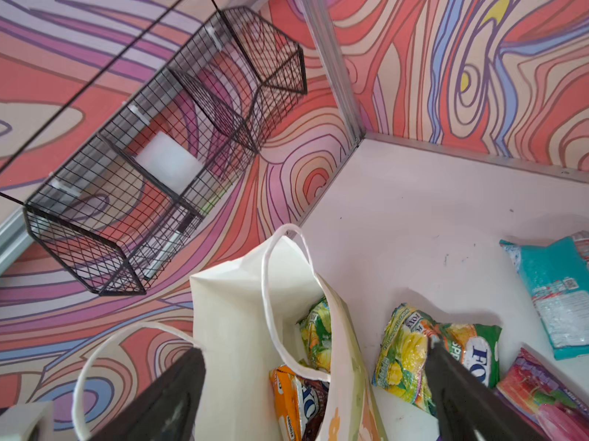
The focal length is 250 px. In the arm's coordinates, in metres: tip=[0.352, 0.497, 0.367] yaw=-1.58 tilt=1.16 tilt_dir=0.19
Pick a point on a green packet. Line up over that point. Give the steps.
Green packet: at (468, 340)
Spot straight below the gripper: (413, 409)
Offset right in the image ≈ 0.090 m
Offset up in the image ≈ 0.067 m
Image right, in the arm's axes = (cos(yaw), sin(yaw)) = (cos(-1.58), sin(-1.58)) = (-0.009, -1.000)
Image up, in the arm's axes = (-sin(yaw), cos(yaw)) = (1.000, -0.009)
Move = offset right × image right + offset up × image up = 0.090 × (-0.009, -1.000) + 0.067 × (1.000, -0.009) = (0.066, -0.091) m
Target = tip + move = (0.352, 0.497) + (0.066, -0.091) = (0.418, 0.406) m
Length of the move = √(0.066² + (-0.091)²) = 0.112 m
Already lined up (within 0.02 m)? 0.112 ≥ 0.02, so no
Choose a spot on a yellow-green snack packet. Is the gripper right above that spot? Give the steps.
Yellow-green snack packet: at (316, 331)
Spot straight below the gripper: (413, 409)
Offset right in the image ≈ -0.119 m
Offset up in the image ≈ 0.092 m
Image right, in the arm's axes = (cos(yaw), sin(yaw)) = (cos(-1.58), sin(-1.58)) = (-0.009, -1.000)
Image up, in the arm's axes = (-sin(yaw), cos(yaw)) = (1.000, -0.009)
Move = offset right × image right + offset up × image up = -0.119 × (-0.009, -1.000) + 0.092 × (1.000, -0.009) = (0.093, 0.118) m
Target = tip + move = (0.352, 0.497) + (0.093, 0.118) = (0.445, 0.615) m
Length of the move = √(0.093² + 0.118²) = 0.150 m
Lined up (within 0.02 m)? 0.150 ≥ 0.02, so no
